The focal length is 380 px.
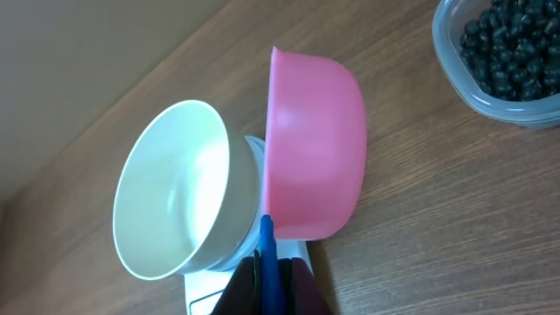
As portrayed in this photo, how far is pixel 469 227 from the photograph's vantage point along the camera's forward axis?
275 millimetres

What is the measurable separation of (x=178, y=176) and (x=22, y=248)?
580mm

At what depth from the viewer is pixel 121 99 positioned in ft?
2.271

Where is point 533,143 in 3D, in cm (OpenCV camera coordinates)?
(17.7, -1.0, 26.4)

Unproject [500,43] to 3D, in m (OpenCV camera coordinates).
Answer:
(0.143, -0.074, 0.242)

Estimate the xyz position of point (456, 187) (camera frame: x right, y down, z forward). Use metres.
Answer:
(0.134, 0.023, 0.287)

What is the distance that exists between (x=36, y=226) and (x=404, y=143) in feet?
2.504

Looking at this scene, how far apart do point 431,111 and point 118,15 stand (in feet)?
1.535

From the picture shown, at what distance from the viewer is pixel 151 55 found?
0.623 m

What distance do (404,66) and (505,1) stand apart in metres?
0.103

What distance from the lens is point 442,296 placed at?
0.895 ft

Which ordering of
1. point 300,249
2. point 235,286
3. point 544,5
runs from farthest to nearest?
1. point 300,249
2. point 544,5
3. point 235,286

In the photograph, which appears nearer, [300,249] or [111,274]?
[300,249]

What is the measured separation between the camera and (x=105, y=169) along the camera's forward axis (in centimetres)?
65.0

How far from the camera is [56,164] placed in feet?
2.618

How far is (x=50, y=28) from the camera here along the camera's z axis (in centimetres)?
54.3

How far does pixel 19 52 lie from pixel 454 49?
61.7 cm

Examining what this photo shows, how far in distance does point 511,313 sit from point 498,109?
0.435 feet

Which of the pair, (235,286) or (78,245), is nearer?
(235,286)

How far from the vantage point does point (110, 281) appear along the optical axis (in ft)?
1.766

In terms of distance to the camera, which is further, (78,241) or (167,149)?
(78,241)

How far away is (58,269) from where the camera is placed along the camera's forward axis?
646 millimetres

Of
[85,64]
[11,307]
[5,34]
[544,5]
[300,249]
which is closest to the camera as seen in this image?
[544,5]
